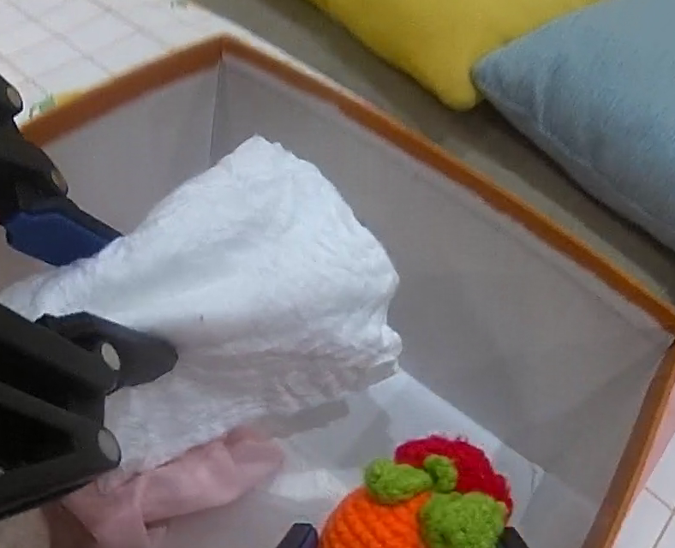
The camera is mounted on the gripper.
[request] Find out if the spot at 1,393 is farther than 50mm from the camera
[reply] yes
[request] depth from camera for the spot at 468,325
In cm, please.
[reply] 24.9cm
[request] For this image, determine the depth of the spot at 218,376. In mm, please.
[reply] 177mm
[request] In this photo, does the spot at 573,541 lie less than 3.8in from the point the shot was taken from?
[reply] no
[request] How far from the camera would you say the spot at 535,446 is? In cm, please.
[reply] 25.7cm
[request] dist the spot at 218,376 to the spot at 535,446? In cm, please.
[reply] 15.0cm
